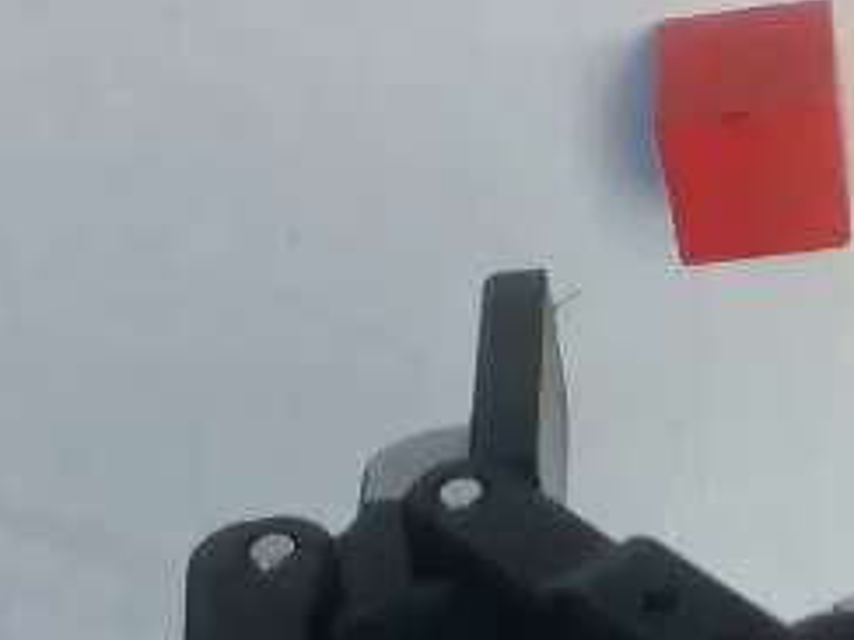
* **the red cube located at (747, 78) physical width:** 5 centimetres
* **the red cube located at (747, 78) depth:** 57 centimetres
